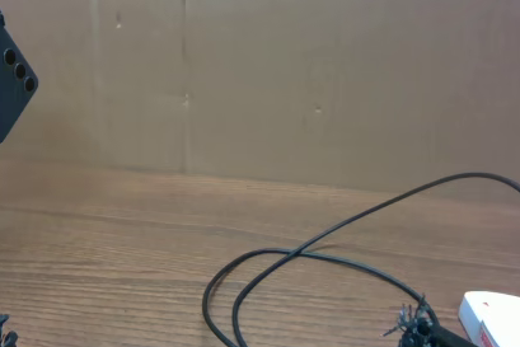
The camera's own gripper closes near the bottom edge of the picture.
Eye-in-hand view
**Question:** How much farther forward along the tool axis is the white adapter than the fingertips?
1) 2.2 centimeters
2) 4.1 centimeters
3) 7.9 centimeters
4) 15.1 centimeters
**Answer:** 4

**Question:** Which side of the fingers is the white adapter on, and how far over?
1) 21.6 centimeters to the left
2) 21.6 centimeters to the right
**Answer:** 2

